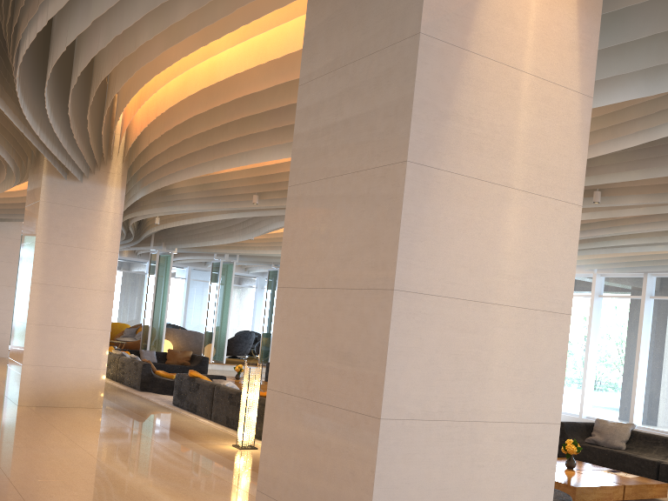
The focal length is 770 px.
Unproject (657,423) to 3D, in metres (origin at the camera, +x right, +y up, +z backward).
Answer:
(6.74, -3.58, -15.47)

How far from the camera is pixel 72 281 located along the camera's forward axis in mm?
12266

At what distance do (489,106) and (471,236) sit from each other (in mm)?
680

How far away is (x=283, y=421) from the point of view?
4470 mm

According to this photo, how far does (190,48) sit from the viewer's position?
7.01 metres

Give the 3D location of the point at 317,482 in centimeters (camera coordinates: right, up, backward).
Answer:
(-9, -124, -406)

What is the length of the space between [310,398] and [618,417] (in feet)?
45.8

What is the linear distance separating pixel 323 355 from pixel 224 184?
29.6 feet

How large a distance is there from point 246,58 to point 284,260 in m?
3.16

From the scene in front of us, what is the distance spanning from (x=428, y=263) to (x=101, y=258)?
379 inches

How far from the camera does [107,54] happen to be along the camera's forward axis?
24.5ft

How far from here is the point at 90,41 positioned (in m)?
6.78

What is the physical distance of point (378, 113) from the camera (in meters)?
4.05

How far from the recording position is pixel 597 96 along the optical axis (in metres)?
5.79

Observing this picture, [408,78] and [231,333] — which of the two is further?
[231,333]

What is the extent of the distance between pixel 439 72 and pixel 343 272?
1.13 metres

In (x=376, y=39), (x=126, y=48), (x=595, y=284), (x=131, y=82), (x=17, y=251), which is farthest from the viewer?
(x=17, y=251)

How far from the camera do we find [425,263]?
3803 millimetres

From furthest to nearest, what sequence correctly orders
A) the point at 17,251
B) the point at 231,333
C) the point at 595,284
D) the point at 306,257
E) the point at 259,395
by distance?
the point at 231,333 → the point at 17,251 → the point at 595,284 → the point at 259,395 → the point at 306,257

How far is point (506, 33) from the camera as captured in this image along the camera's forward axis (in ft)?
13.5

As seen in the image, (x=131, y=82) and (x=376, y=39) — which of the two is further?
(x=131, y=82)

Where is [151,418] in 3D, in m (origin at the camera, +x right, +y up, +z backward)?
(-2.78, -2.57, -11.74)

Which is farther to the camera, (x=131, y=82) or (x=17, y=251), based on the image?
(x=17, y=251)
